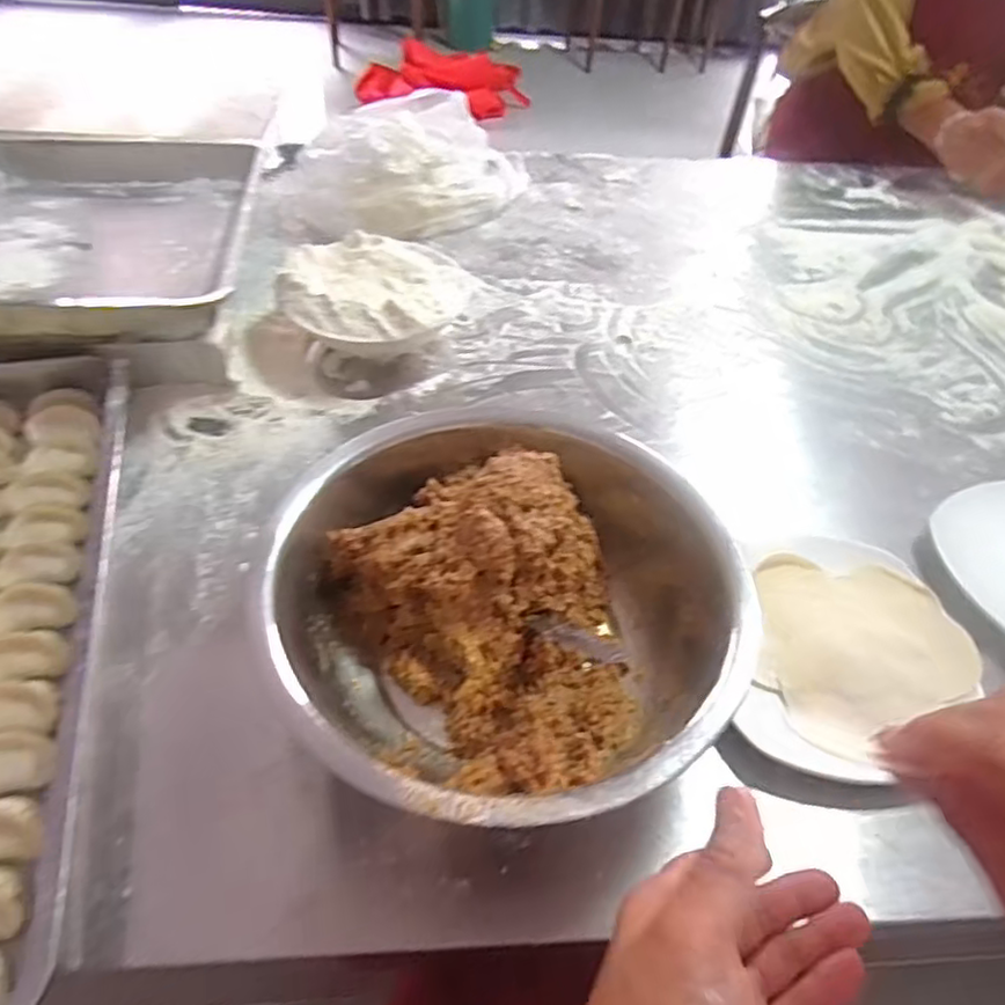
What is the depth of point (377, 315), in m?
0.661
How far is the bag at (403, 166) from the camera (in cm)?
86.1
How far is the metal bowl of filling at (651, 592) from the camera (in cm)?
46.8
